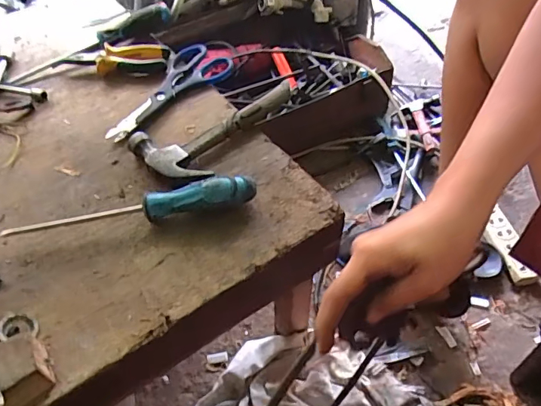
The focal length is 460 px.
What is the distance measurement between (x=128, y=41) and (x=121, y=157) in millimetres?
222

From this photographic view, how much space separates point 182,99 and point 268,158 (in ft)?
0.499

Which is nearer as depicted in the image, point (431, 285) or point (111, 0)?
point (431, 285)

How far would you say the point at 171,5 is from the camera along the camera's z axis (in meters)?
0.938

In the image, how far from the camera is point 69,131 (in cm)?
54.9

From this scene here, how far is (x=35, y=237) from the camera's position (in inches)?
17.63

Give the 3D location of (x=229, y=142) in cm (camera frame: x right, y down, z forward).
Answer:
(-4.8, -7.1, 52.8)

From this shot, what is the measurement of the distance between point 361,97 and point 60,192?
660 millimetres

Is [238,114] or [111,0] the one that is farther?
[111,0]

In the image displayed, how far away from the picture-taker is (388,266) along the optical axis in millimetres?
329

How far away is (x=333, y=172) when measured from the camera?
0.928 meters

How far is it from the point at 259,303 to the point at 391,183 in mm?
507

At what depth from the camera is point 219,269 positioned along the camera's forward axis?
1.381ft

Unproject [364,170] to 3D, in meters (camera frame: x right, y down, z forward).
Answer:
(0.188, -0.066, 0.927)

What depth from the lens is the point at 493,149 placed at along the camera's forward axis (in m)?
0.344

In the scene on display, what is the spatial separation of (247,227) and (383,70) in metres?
0.643

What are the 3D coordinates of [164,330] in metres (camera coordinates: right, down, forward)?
(-0.090, 0.109, 0.387)

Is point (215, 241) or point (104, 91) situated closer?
point (215, 241)

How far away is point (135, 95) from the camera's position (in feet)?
1.966

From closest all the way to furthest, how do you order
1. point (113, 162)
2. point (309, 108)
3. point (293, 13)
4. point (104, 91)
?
point (113, 162) < point (104, 91) < point (309, 108) < point (293, 13)

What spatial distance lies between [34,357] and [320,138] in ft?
2.500

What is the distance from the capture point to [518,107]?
349 millimetres

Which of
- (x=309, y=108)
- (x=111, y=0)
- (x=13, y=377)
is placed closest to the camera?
(x=13, y=377)
